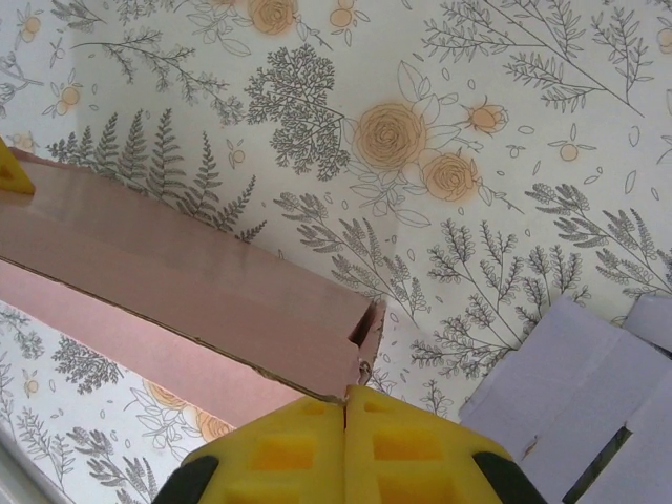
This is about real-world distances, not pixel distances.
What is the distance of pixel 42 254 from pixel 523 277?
21.6 centimetres

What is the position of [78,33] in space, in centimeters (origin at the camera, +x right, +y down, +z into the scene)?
(-17.3, -14.5, 26.8)

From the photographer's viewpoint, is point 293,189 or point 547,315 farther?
point 293,189

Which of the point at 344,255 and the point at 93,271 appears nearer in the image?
the point at 93,271

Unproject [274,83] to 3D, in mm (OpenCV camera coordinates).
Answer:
(-39, -102, 247)

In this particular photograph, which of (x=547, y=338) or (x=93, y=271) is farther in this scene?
(x=547, y=338)

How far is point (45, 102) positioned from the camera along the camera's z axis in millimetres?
271

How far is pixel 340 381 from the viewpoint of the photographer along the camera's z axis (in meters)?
0.094

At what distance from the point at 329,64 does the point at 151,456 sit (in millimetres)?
264

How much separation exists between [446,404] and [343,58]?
0.208 meters

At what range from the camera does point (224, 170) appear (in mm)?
251

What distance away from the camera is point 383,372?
0.234 metres

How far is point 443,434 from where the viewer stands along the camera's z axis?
6.9cm

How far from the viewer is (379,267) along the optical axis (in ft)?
0.773

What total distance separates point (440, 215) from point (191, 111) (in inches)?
6.51

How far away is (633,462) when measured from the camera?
0.200 meters

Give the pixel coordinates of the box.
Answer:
[180,273]

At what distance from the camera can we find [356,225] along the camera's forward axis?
0.238 m
